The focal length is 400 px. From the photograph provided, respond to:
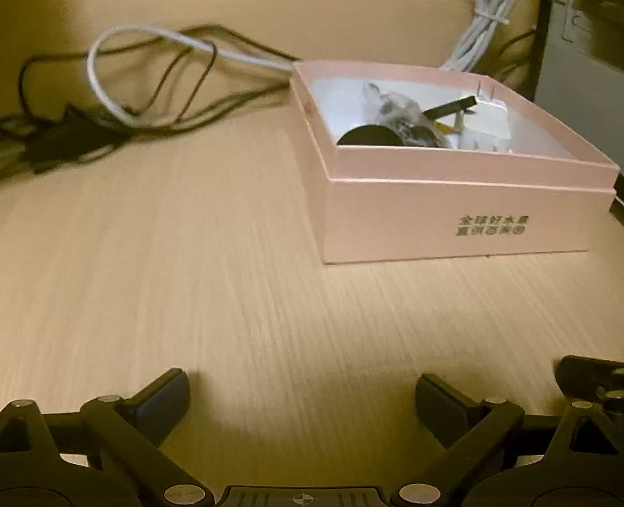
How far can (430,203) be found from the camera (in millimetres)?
199

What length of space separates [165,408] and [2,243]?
8.96 inches

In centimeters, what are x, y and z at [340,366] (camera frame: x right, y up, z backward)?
(1.3, -5.0, -17.1)

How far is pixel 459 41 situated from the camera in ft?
1.25

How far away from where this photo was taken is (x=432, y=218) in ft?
0.67

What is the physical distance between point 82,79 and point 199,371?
0.36 meters

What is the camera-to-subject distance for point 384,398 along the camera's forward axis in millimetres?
159

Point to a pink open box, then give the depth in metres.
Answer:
[461,207], 0.203 metres

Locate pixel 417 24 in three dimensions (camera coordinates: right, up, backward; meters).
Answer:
(0.118, 0.257, -0.384)

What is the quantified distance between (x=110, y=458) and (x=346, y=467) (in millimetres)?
94

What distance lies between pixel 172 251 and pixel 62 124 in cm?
22.7

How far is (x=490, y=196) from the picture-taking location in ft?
0.66

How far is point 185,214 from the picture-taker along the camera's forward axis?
10.21 inches

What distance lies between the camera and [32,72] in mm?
325

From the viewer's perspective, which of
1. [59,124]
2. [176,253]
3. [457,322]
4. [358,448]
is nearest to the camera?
[358,448]

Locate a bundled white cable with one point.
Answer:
(487, 10)

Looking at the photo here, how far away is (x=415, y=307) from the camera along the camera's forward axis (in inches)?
7.83

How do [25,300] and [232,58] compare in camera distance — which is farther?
[232,58]
